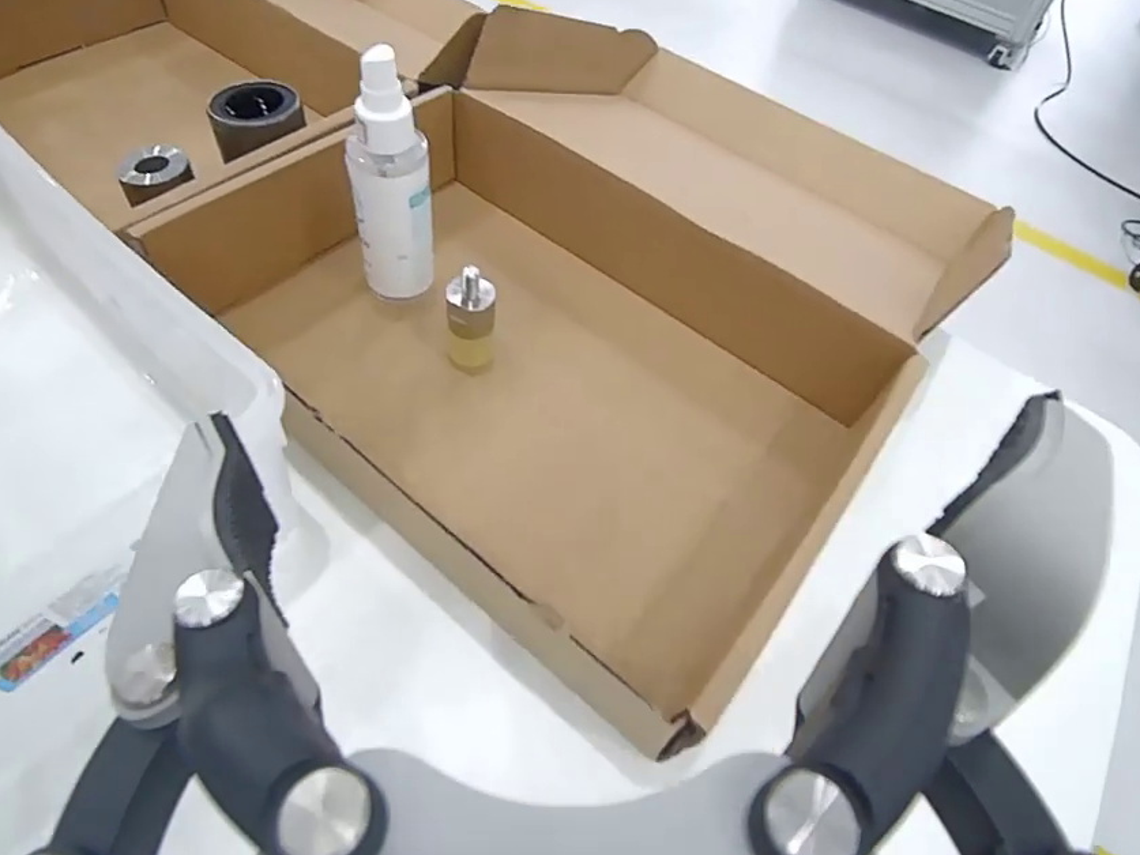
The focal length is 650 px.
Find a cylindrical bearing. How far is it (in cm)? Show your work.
Pixel: (254, 112)
Edges: (214, 131), (295, 92)
Size in pixels = sqrt((295 - 214)**2 + (131 - 92)**2) = 90 px
True size ~ 5.1 cm
Depth = focal length * true size / size in pixels = 650 * 5.1 / 90 = 36.8 cm
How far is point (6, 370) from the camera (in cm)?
32.3
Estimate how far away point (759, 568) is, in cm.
30.4
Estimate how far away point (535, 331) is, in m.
0.380
